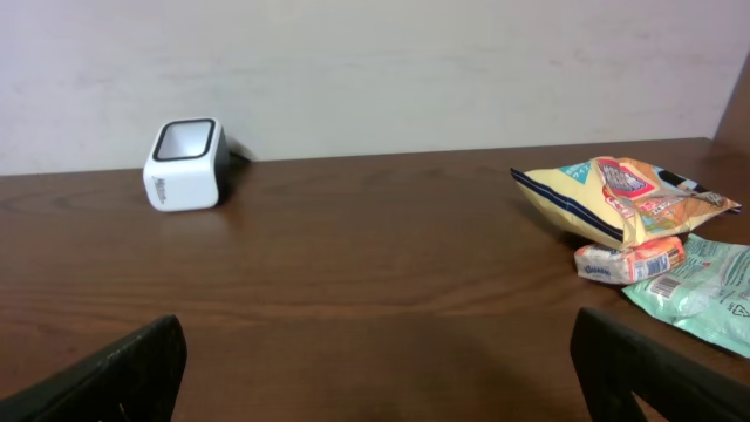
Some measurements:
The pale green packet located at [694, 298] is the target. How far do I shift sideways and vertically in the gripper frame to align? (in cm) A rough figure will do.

The gripper should go 25 cm to the right and 12 cm down.

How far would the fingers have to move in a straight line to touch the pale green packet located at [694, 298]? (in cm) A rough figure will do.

I'd put it at 33 cm.

